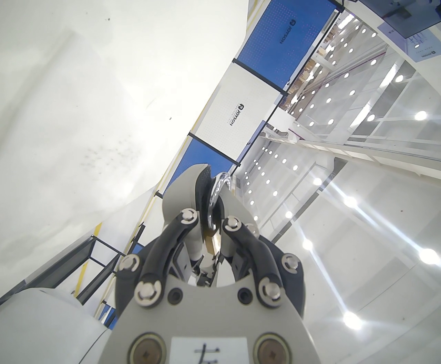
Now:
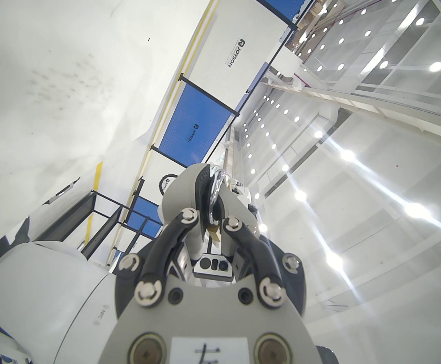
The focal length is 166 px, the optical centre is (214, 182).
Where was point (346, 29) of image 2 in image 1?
[332, 91]
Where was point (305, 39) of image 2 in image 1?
[296, 100]
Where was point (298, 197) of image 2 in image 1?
[305, 245]
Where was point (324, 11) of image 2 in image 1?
[311, 77]
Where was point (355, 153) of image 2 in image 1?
[357, 200]
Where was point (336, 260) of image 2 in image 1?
[354, 320]
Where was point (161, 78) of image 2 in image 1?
[175, 142]
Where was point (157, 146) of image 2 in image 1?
[162, 192]
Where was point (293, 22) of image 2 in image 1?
[285, 89]
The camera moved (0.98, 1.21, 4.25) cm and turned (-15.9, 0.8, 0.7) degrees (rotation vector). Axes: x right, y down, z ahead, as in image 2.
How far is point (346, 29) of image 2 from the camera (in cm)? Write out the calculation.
Match in image 1: (332, 91)
Lens distortion: too large to triangulate
Estimated depth ≈ 857.1 cm
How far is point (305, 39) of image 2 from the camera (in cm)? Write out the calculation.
Match in image 1: (296, 100)
Lens distortion: too large to triangulate
Estimated depth ≈ 1040.7 cm
